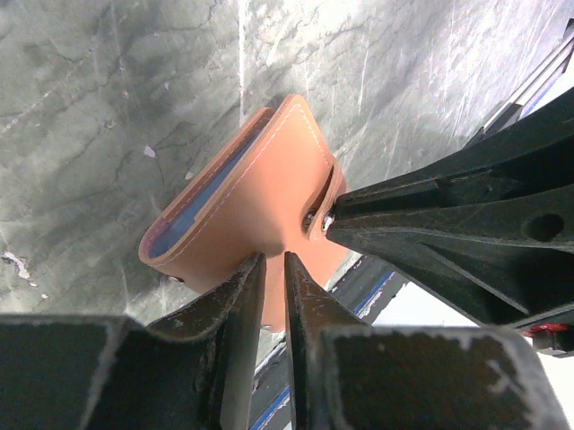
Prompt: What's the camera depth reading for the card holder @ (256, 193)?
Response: 12.7 centimetres.

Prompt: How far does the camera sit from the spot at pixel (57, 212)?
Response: 9.8 centimetres.

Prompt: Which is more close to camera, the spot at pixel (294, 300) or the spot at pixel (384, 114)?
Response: The spot at pixel (294, 300).

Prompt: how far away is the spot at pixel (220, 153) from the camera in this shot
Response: 12.8 centimetres.

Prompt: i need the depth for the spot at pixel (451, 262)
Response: 13.0 centimetres.

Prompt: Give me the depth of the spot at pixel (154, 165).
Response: 11.3 centimetres.

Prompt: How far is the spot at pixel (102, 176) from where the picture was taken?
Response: 10.3 centimetres.

